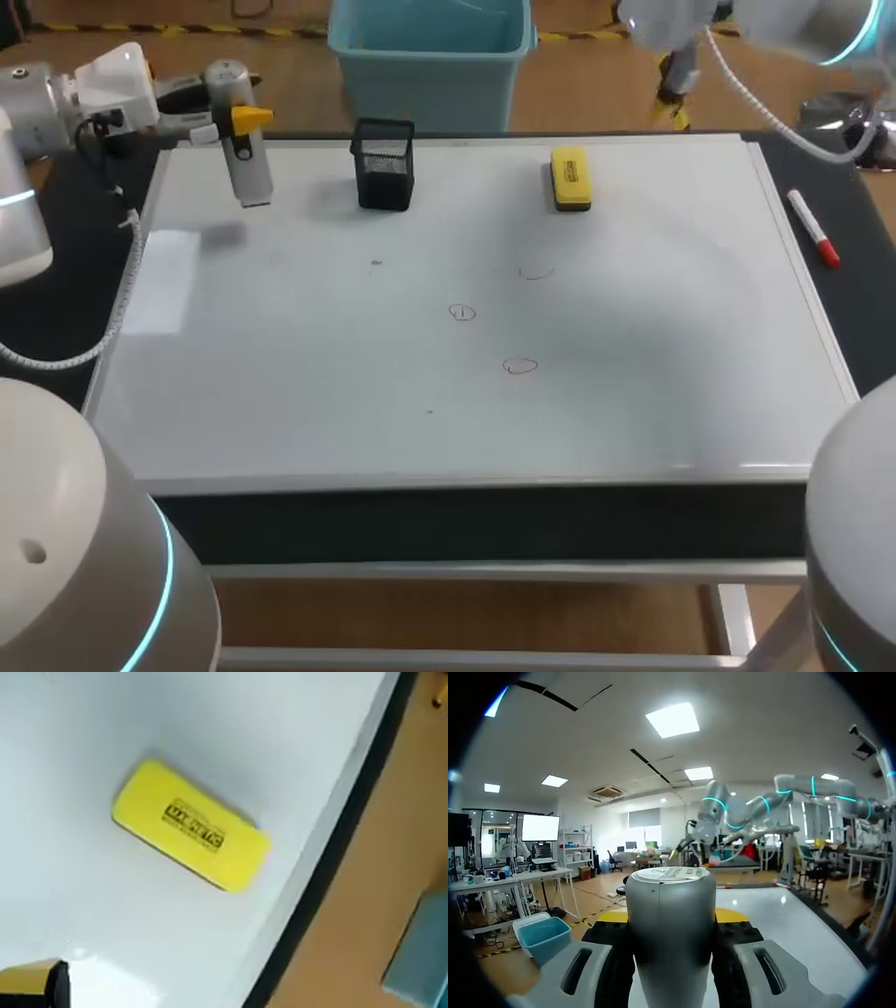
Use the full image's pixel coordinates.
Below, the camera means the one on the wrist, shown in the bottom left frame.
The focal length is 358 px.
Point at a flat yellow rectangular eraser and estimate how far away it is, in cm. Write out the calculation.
Position in the image: (190, 823)
Opposite edges: (124, 783), (259, 869)
Apparent span = sqrt((259 - 124)^2 + (869 - 783)^2) = 160 px
Actual span: about 11.1 cm
Depth = focal length * actual span / apparent span = 358 * 11.1 / 160 = 24.8 cm
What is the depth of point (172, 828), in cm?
23.3
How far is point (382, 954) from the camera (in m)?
1.304
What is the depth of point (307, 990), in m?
1.151
